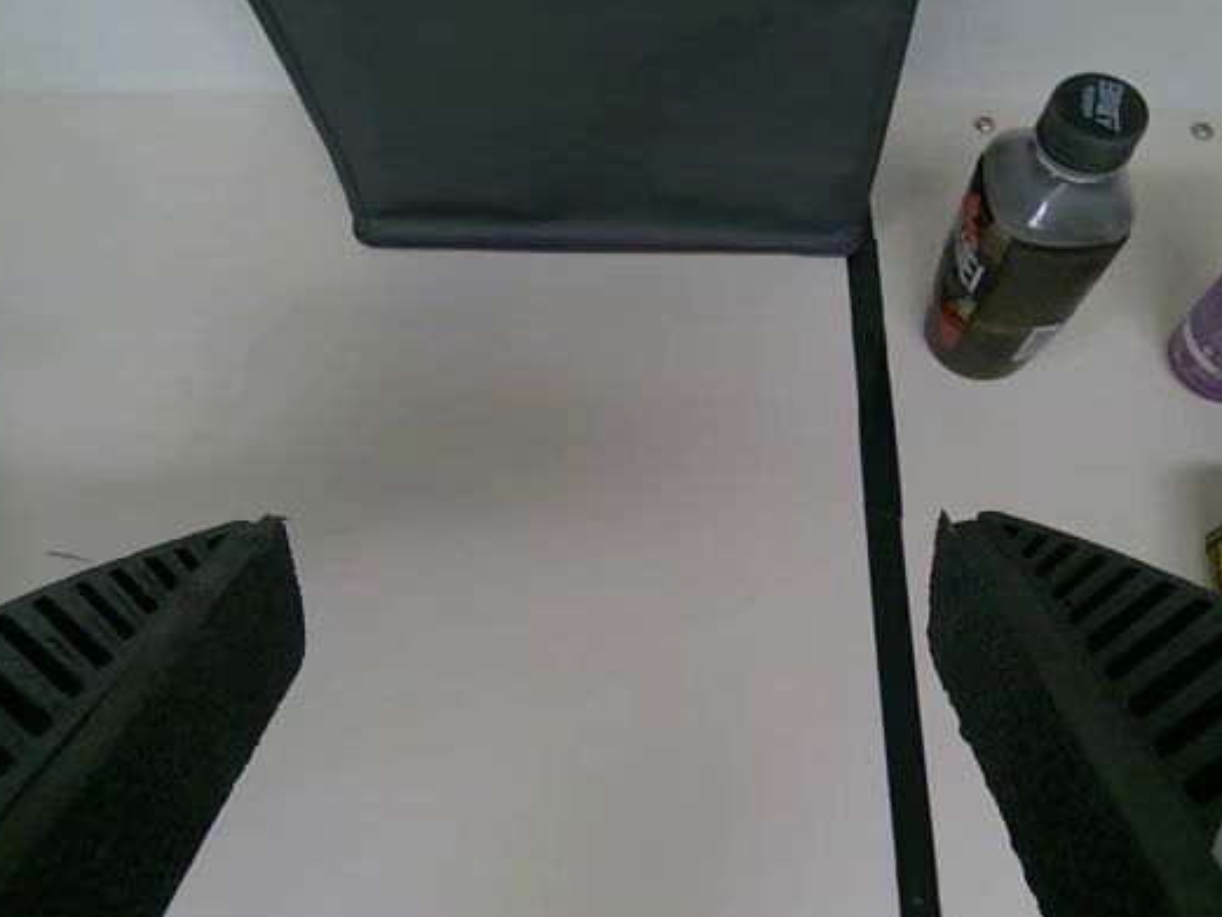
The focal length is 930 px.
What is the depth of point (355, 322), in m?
0.52
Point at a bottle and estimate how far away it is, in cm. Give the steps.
Pixel: (1047, 202)
Edges: (964, 197), (1115, 255)
Apparent size = √((1115 − 964)² + (255 − 197)²) = 162 px
Physical size ≈ 7.2 cm
Distance from the camera = focal length × physical size / apparent size = 930 × 7.2 / 162 = 41.3 cm
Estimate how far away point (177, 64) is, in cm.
57.4
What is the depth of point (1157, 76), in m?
0.58
